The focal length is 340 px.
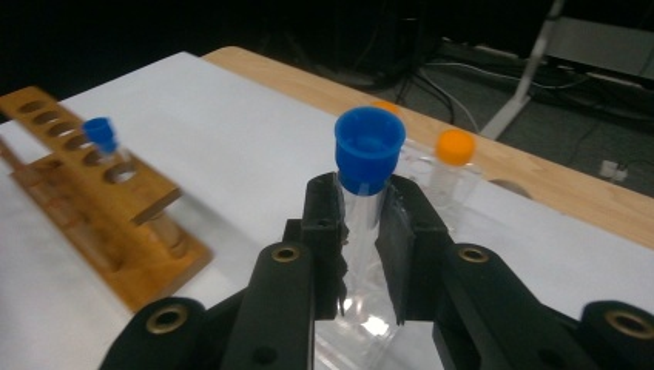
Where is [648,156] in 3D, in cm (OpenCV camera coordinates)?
(123.5, -10.7, 127.9)

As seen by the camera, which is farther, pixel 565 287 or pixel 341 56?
pixel 341 56

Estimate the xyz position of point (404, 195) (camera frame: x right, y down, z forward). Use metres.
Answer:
(0.021, 0.003, 0.089)

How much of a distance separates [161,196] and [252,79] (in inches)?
14.71

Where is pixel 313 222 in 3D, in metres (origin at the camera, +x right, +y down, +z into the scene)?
(-0.003, 0.009, 0.077)

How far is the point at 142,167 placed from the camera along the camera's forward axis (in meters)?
0.235

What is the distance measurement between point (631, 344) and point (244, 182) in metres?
0.323

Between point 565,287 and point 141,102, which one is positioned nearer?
point 565,287

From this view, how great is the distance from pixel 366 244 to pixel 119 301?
247 mm

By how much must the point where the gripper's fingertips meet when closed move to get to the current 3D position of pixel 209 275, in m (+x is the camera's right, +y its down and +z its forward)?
(-0.103, 0.067, 0.157)

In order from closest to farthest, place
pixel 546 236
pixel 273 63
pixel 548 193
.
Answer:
pixel 546 236, pixel 548 193, pixel 273 63

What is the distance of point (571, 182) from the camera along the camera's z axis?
0.358 m

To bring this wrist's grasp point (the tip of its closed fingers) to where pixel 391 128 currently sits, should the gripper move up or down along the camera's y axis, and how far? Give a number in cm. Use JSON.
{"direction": "up", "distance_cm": 1.7}

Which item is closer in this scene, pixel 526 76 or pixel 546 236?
pixel 546 236

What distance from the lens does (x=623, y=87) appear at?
5.370 ft

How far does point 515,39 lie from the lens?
1.831 meters

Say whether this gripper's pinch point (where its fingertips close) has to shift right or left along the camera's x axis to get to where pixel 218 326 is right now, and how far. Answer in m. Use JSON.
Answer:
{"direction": "left", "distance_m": 0.029}

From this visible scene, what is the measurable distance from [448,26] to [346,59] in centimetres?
83.6

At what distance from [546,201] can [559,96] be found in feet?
5.267

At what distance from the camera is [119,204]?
210 mm

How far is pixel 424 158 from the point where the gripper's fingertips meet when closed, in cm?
15.7

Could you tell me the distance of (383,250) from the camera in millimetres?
92

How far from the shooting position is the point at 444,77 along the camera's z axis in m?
1.763

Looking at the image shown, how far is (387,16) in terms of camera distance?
141.2 centimetres

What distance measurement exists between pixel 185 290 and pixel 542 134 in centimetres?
155.2

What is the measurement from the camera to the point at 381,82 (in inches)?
66.26

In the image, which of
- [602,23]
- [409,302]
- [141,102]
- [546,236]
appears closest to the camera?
[409,302]
